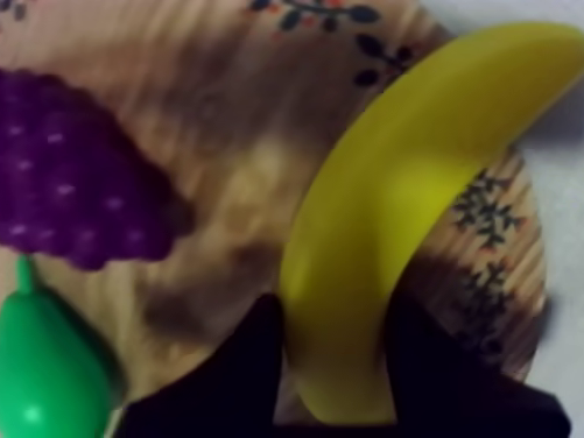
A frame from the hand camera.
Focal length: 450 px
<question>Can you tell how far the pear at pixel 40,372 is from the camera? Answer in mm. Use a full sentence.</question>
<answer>The pear at pixel 40,372 lies at roughly 164mm from the camera.</answer>
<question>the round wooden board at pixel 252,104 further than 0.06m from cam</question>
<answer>yes</answer>
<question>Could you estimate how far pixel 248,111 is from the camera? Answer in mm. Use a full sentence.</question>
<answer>Pixel 248,111 has a depth from the camera of 158mm.</answer>
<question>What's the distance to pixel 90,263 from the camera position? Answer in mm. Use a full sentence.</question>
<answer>In camera coordinates, pixel 90,263 has a depth of 147mm.</answer>
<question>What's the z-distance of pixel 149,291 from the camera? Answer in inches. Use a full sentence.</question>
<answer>From the lens, pixel 149,291 is about 7.7in away.</answer>
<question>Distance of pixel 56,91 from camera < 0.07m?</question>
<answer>no</answer>
